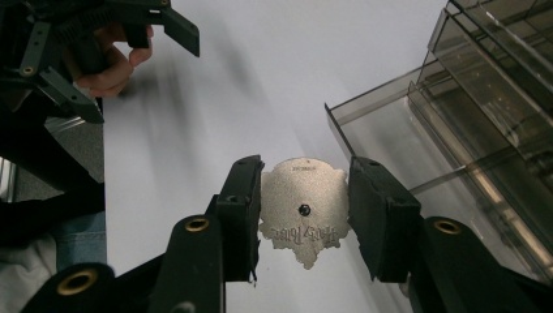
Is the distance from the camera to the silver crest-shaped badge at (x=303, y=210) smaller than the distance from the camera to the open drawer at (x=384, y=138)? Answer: yes
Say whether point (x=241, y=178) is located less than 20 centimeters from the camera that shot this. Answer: yes
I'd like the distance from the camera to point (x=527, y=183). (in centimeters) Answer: Roughly 16.2 centimeters.
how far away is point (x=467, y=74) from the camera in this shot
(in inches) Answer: Point (x=467, y=74) sits about 6.8 inches away.
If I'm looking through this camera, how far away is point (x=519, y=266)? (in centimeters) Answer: 18.9 centimeters or so.
